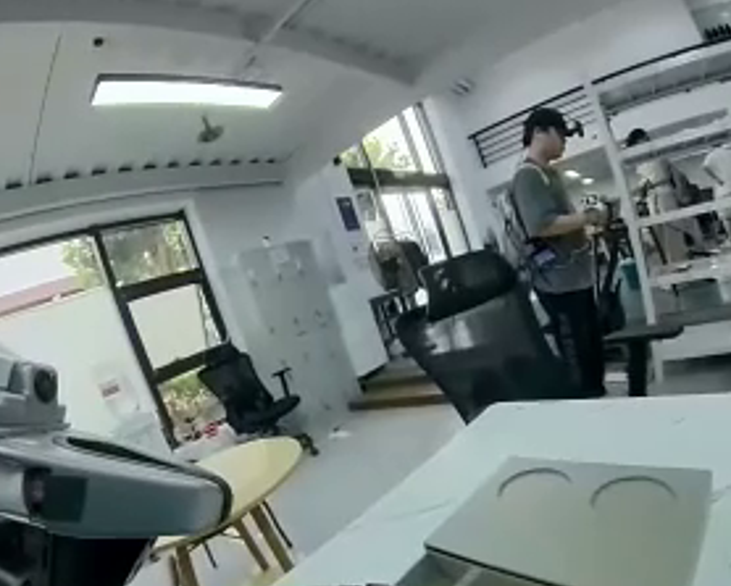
depth at the point at <374, 61> ... 3.09 m
farther one between the point at <101, 293> and the box at <579, 521> ... the point at <101, 293>
the point at <606, 109> depth value ... 2.43 m
camera-to-point at <285, 424> distance ... 3.40 m
more distant: the point at <311, 579> or the point at <485, 256> ... the point at <485, 256>
the point at <343, 229> distance to camera ... 5.06 m
the point at <606, 109> to the box at <579, 521> dist ... 2.95 m
the point at <485, 256> → the point at <101, 293> length ... 3.38 m
